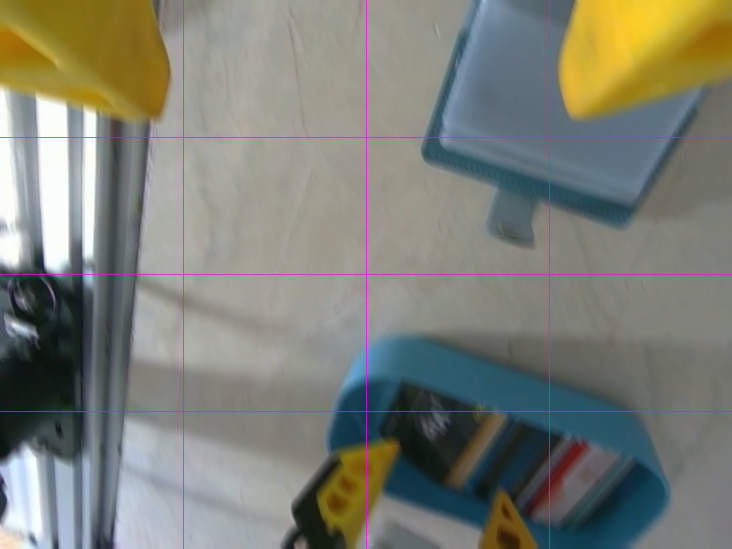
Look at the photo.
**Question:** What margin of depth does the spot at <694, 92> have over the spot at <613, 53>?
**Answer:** 117 millimeters

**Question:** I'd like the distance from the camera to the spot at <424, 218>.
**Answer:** 257 millimeters

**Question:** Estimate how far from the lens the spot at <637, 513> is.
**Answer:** 279 millimeters

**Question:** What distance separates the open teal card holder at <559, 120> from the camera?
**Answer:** 210 millimeters

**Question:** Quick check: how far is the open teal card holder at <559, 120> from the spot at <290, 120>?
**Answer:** 129 millimeters

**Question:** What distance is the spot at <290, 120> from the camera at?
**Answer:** 249 millimeters

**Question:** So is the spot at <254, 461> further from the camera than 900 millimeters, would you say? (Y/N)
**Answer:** N

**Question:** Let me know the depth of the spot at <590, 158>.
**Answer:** 214 millimeters

